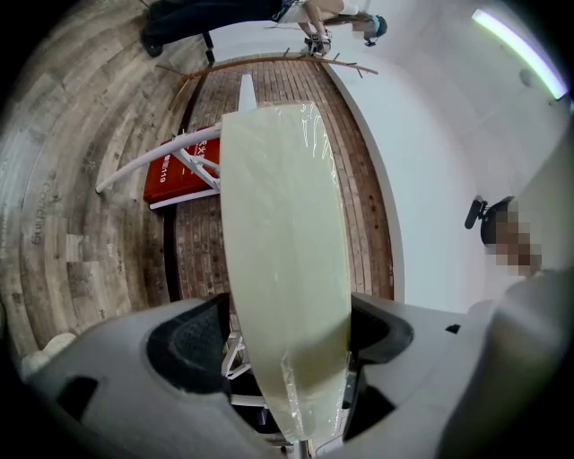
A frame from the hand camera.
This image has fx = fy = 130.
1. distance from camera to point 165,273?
I'd estimate 66.0 centimetres.
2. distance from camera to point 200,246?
I'd estimate 69.8 centimetres.
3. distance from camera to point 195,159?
I'd estimate 36.2 centimetres.
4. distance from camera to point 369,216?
I'd estimate 76.7 centimetres.
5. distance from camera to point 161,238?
I'd estimate 69.1 centimetres.
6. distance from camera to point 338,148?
I'd estimate 82.4 centimetres.
